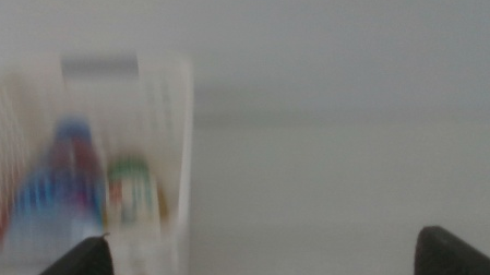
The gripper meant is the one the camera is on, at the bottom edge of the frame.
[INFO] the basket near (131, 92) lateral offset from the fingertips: 11.8 centimetres to the left.
